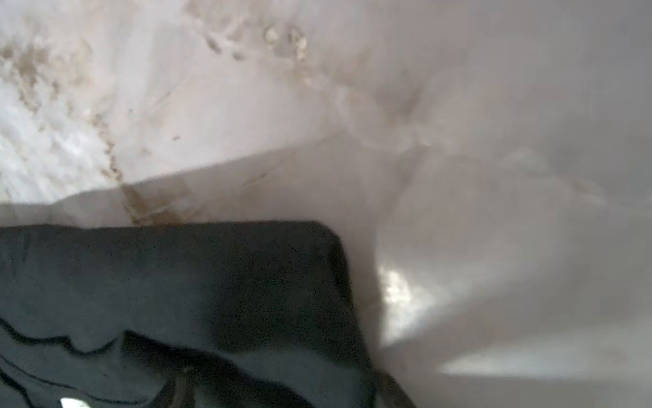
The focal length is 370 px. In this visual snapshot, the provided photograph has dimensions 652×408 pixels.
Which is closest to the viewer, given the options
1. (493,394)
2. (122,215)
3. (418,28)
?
(418,28)

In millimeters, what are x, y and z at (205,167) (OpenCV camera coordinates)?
(-30, -8, 89)

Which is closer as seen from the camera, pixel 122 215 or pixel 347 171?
pixel 347 171

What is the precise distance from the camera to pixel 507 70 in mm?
60

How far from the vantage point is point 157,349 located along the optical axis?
0.11 meters

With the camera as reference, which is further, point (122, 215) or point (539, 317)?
point (122, 215)

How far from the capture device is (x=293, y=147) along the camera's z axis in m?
0.08

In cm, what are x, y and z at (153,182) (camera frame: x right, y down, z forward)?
(-4.7, -0.5, 9.7)

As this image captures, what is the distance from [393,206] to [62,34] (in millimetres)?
92

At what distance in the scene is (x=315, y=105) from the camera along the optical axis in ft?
0.24

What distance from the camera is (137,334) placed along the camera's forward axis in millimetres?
111

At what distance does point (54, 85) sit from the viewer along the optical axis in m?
0.10

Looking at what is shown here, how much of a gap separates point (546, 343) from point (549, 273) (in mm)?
15

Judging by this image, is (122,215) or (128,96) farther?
(122,215)

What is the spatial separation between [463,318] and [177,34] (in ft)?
0.27

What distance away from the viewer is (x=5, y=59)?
0.322 ft

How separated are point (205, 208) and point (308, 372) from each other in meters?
0.04

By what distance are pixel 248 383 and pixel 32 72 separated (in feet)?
0.34

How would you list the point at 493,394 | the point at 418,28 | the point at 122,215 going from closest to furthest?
the point at 418,28 → the point at 493,394 → the point at 122,215

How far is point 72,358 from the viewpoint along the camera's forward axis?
0.13 m

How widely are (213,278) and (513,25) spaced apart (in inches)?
2.99

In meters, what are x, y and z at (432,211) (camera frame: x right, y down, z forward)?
(0.020, 0.001, 0.074)

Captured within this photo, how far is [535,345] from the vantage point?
0.08 metres
